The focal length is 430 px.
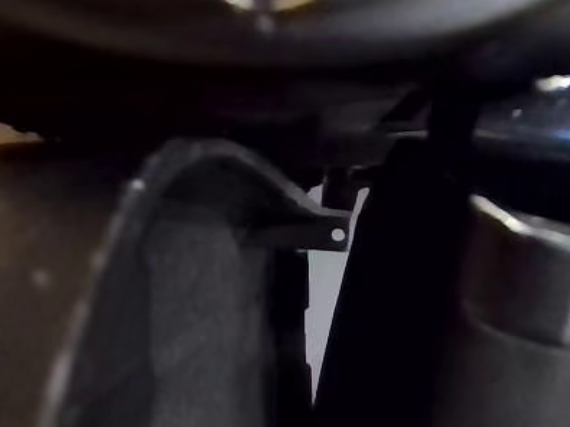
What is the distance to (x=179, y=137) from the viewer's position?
0.06 metres

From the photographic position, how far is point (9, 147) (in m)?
0.07

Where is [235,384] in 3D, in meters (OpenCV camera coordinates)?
(-0.008, 0.029, 0.071)

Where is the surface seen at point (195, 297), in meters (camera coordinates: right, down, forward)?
(-0.014, 0.013, 0.064)

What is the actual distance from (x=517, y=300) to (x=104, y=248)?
0.142 ft

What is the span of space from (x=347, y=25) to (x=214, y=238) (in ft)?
0.12

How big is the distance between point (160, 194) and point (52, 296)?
1.8 cm

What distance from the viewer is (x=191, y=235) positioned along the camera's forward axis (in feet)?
0.21

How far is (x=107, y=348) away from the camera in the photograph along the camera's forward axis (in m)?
0.05

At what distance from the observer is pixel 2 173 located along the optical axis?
0.195 ft

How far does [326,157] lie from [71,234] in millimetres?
39

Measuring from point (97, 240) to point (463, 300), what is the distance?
0.132 ft

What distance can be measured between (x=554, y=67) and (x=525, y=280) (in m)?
0.03

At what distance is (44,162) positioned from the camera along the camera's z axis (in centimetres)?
6.2

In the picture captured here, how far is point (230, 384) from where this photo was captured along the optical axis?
0.07 meters

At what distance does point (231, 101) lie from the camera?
2.15 inches

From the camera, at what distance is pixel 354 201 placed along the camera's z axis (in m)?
0.10

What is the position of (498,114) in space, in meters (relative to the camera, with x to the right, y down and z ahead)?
(0.023, -0.011, 0.048)
